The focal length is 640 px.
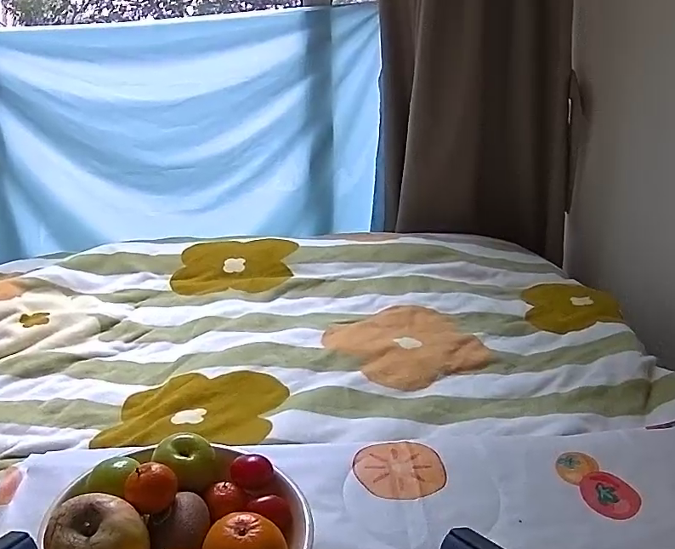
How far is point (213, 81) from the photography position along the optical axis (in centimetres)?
162.9

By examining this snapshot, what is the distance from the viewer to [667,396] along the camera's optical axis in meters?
0.920

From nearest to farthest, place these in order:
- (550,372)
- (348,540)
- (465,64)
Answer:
(348,540)
(550,372)
(465,64)

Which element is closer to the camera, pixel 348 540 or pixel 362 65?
pixel 348 540

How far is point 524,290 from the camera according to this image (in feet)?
4.315

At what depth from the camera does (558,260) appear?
66.72 inches

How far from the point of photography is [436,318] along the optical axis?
118.3 cm

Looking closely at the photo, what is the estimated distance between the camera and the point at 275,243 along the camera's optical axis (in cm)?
144.0

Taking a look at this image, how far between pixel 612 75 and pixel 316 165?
84.0cm

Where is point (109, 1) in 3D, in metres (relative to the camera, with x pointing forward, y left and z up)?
(1.523, 0.573, 0.761)

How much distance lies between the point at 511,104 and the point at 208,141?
2.673 feet

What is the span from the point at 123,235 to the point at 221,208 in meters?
0.284

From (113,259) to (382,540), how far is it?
1.102 meters

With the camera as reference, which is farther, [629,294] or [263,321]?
[629,294]

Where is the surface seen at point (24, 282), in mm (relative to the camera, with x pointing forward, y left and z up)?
(1242, 663, 2)

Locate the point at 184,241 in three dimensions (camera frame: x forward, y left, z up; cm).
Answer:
(146.4, 35.5, 8.2)

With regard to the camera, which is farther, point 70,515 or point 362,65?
point 362,65

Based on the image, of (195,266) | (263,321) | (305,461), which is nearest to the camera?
(305,461)

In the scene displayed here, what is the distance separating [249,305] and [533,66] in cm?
99.4

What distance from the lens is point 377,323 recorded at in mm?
1151

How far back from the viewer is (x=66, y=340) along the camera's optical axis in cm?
107.8

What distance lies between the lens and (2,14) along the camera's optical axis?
4.808 feet

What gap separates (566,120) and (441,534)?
4.480 feet
